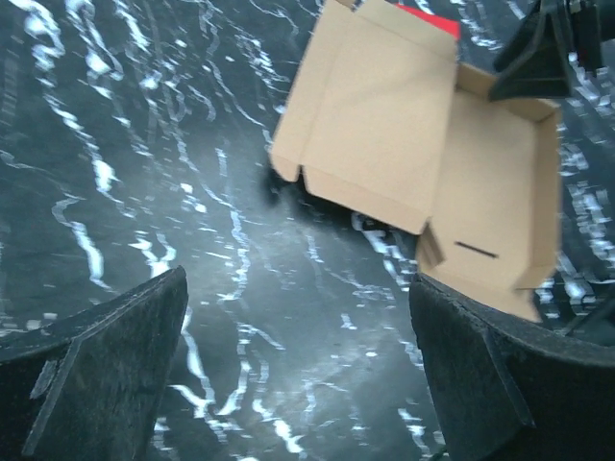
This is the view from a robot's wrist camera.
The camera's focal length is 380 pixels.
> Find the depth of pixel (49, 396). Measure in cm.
7 cm
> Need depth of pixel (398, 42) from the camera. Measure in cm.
39 cm
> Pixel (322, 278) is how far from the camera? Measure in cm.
34 cm
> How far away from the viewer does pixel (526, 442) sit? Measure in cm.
7 cm
